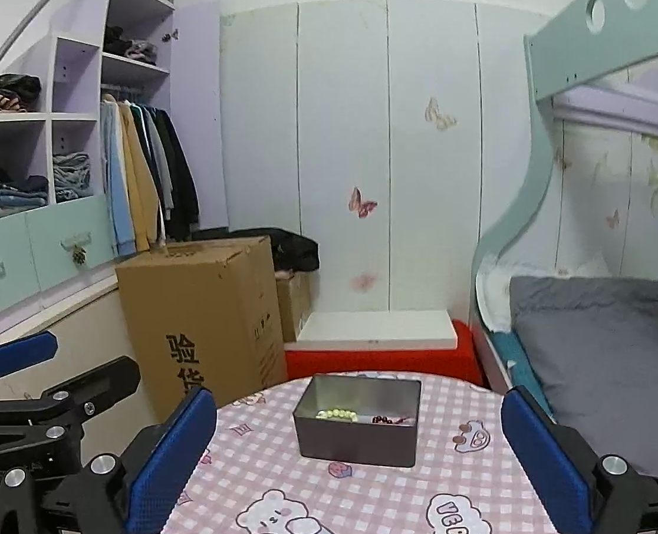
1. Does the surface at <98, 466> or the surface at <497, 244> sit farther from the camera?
the surface at <497, 244>
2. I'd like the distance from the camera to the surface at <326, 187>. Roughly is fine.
approximately 1.6 metres
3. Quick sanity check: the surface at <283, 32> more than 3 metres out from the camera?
no
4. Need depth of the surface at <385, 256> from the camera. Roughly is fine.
approximately 1.6 metres
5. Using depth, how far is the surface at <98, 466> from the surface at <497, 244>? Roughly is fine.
approximately 1.6 metres
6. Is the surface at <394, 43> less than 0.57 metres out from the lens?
no
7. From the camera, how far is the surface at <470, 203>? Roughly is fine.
approximately 1.5 metres
